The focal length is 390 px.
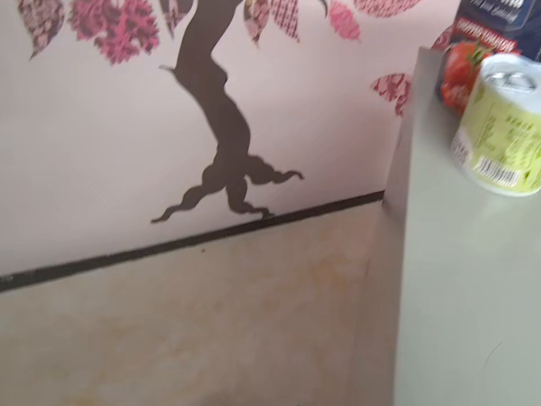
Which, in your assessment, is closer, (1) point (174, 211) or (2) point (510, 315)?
(2) point (510, 315)

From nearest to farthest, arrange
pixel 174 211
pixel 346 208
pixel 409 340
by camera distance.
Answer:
1. pixel 409 340
2. pixel 174 211
3. pixel 346 208

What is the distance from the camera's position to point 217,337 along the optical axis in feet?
1.835

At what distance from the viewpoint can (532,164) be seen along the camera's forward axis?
0.732 feet

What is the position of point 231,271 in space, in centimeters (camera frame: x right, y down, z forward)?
(-5.2, 10.1, 63.7)

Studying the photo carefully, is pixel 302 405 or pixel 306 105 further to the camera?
pixel 306 105

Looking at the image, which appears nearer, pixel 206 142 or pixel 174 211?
pixel 206 142

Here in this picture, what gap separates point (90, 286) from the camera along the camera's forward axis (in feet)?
2.054

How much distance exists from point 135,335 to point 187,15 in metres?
0.385

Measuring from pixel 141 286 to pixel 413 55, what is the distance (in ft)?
1.795

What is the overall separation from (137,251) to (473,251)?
0.576 m

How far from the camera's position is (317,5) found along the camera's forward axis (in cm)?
54.3

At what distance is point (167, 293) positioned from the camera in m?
0.615

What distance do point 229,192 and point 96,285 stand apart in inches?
8.90

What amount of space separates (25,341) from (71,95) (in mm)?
289

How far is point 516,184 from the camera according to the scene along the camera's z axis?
9.19 inches

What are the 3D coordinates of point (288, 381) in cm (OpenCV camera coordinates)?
(2.8, 21.9, 51.0)

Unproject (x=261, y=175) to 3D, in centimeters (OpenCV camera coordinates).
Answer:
(-0.7, -4.4, 69.8)

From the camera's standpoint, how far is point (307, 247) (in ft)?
2.188

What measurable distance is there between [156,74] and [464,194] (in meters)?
0.434

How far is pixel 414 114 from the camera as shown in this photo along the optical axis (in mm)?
308

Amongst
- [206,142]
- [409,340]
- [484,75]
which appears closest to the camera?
[409,340]

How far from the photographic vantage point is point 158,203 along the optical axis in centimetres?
66.5
